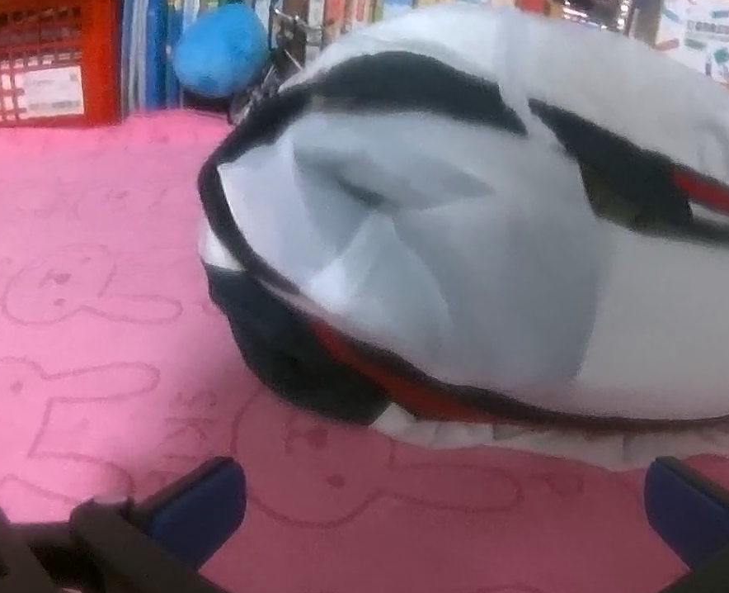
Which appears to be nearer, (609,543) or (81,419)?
(609,543)

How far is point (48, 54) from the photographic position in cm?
44.1

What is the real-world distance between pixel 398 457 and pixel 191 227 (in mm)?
194

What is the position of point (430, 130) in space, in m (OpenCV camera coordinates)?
(0.016, -0.042, 0.150)

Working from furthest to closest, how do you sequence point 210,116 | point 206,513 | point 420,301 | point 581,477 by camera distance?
point 210,116 → point 581,477 → point 420,301 → point 206,513

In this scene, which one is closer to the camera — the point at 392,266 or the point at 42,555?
the point at 42,555

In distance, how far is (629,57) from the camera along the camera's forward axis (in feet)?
0.711

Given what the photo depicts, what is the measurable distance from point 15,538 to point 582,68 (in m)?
0.227

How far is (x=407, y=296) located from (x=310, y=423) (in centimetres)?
9.5

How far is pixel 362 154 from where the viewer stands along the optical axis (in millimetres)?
147

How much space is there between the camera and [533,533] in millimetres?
188

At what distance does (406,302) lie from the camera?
149 mm

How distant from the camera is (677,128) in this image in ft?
0.694

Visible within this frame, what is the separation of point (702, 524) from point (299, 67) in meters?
0.486

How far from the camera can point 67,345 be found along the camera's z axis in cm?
24.9

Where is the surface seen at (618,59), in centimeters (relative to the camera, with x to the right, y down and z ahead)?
(9.8, -9.5, 21.6)

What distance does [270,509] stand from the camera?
0.192 m

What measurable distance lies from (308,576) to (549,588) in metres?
0.075

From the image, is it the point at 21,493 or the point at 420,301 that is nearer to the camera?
the point at 420,301

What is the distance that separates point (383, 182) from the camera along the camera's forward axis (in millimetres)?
147

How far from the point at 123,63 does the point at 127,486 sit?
38.9 centimetres

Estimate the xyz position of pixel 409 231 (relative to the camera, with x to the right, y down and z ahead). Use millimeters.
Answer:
(11, -16, 148)

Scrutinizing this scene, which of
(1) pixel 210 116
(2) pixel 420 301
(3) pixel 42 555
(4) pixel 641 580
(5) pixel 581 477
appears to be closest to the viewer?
(3) pixel 42 555
